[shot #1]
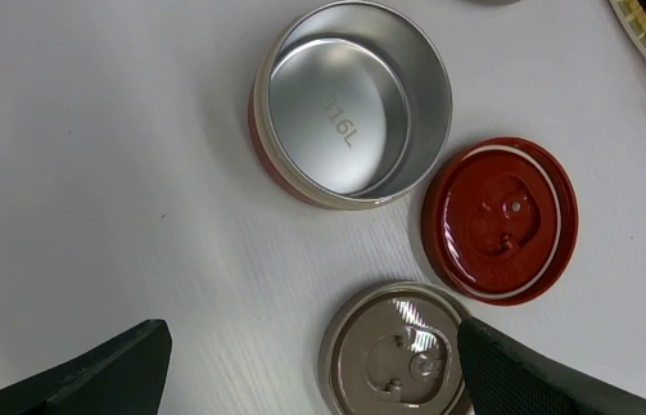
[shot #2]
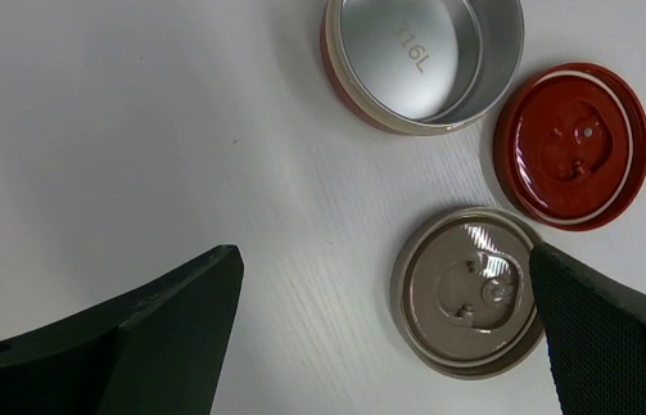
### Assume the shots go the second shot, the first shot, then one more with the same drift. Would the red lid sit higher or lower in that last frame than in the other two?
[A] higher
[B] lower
B

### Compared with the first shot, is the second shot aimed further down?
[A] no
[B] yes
B

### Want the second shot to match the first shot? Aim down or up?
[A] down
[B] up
B

